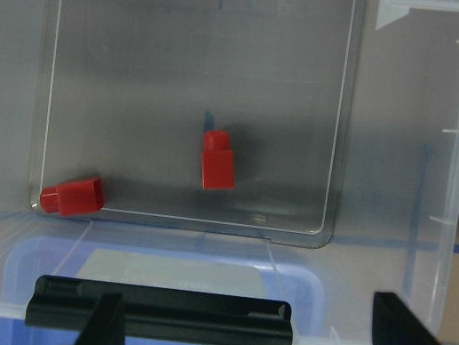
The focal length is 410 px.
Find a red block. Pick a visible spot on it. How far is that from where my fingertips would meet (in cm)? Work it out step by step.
Where the fingertips would meet: pixel (249, 298), depth ~ 16.0 cm
Red block: pixel (72, 197), depth ~ 38.4 cm
Ahead = object depth - fingertip depth = 38.4 - 16.0 = 22.4 cm
Right of the fingertips ~ -14.9 cm
Down from the fingertips ~ -1.3 cm
Distance = sqrt(ahead**2 + right**2 + down**2) = sqrt(22.4**2 + (-14.9)**2 + (-1.3)**2) = 26.9 cm
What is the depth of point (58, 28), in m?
0.401
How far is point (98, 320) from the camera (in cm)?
12.4
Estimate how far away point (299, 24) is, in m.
0.412
